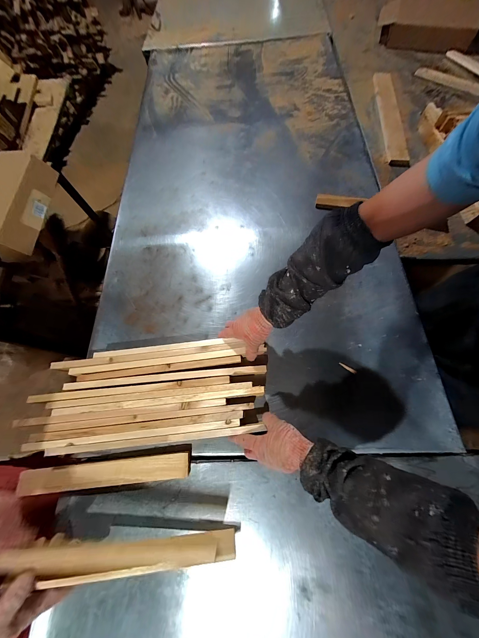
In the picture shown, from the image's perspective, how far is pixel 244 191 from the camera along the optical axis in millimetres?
811

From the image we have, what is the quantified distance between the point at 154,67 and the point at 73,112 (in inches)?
54.76

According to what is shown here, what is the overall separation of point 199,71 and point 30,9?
5.002 ft

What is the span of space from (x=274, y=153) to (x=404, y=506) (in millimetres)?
1051

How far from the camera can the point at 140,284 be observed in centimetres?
69.7

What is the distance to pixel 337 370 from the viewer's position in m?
0.584

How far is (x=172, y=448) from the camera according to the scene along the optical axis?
543 millimetres

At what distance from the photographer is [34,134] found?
949 millimetres

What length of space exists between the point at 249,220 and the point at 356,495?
740 mm

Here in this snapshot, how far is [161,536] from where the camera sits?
48.3 cm

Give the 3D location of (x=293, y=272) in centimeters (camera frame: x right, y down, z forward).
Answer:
(9.8, -8.5, 41.0)

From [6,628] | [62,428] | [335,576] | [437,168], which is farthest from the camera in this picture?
[62,428]

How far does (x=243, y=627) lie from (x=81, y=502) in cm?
40.3

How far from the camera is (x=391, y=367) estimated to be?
0.576 metres

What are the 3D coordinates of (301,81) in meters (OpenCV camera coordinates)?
(0.283, -1.089, 1.007)

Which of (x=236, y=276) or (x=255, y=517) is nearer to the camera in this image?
(x=255, y=517)

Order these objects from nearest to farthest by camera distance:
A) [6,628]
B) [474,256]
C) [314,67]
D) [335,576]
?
[6,628]
[335,576]
[474,256]
[314,67]

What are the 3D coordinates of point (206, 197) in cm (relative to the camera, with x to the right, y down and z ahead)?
(-12.3, -44.9, 82.1)

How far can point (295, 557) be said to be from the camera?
473 millimetres

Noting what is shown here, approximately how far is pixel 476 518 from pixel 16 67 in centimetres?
275.8

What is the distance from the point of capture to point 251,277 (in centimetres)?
69.1

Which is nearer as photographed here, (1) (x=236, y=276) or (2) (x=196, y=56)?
(1) (x=236, y=276)
